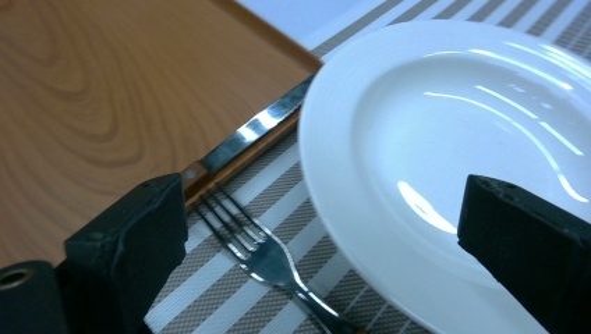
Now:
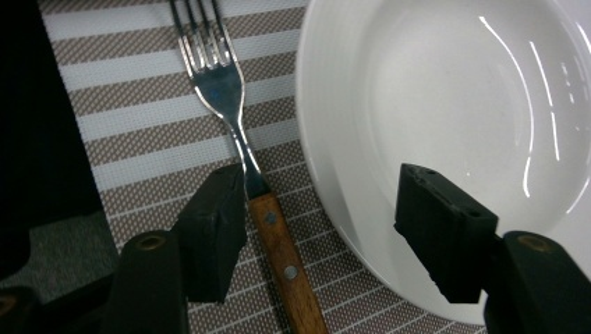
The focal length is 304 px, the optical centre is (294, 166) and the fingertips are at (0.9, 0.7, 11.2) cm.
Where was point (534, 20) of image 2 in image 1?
[467, 70]
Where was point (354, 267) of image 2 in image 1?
out of view
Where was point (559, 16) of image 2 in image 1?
[478, 58]
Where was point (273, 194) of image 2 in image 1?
[362, 329]
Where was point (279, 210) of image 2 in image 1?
out of view
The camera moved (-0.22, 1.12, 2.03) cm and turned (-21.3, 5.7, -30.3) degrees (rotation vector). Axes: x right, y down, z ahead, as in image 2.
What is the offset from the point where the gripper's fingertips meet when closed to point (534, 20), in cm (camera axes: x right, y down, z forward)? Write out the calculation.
In image 1: (467, 70)
Lens distortion: small
Corrected for the turn = (467, 70) rotated by (21.3, -5.7, 30.3) degrees = (506, 51)
Shift in y = 51 - 20 = 31 px
Pixels from centre = 51 - 166 = -115 px
Depth = (focal length * move down - pixels from centre * move ahead) / shift = (304 * 1.12 - (-115) * 2.03) / 31 = (340.48 - (-233.45)) / 31 = 573.93 / 31 = 18.5 cm
Right of the camera = (x - centre x) * depth / focal length = (534 - 294) * 18.5 / 304 = 14.6 cm
Down from the camera = (y - centre y) * depth / focal length = (20 - 166) * 18.5 / 304 = -8.9 cm
From the fingertips = (right, down, depth) - fingertips = (14.6, -8.9, 18.5) - (0.9, 0.7, 11.2) = (13.7, -9.6, 7.3) cm
Is that point where the fingertips would close? no
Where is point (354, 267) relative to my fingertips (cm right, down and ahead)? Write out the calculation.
In image 1: out of view, so can't triangulate
Depth by eye ~ 15.8 cm
Right of the camera = (x - centre x) * depth / focal length = (354 - 294) * 15.8 / 304 = 3.1 cm
Down from the camera = (y - centre y) * depth / focal length = (267 - 166) * 15.8 / 304 = 5.2 cm
From the fingertips = (right, down, depth) - fingertips = (3.1, 5.2, 15.8) - (0.9, 0.7, 11.2) = (2.2, 4.5, 4.6) cm
Is that point where the fingertips would close? no
